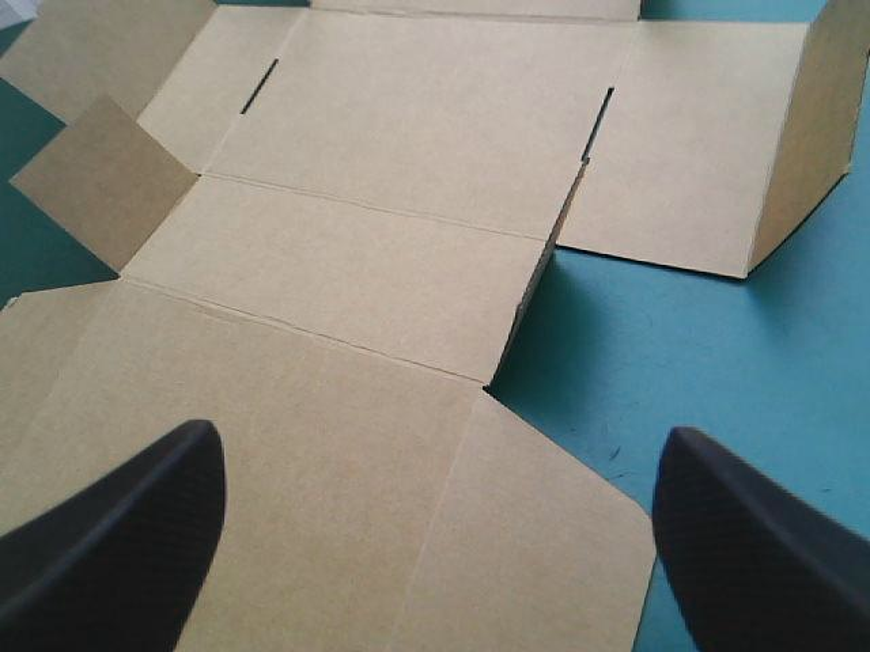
the box near (409, 136) along-axis distance ahead of gripper - 37.1 cm.
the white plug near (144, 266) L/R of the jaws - Not in this picture.
